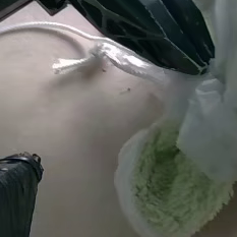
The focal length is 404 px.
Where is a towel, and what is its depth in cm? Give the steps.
Position in the image: (170, 184)
Endpoints: (125, 143), (202, 227)
Size in pixels = √((202 − 125)² + (227 − 143)²) = 114 px
Actual size ≈ 4.0 cm
Depth = focal length × actual size / size in pixels = 404 × 4.0 / 114 = 14.2 cm
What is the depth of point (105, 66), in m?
0.23
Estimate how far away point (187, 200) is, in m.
0.14
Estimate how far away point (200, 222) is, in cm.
13.7
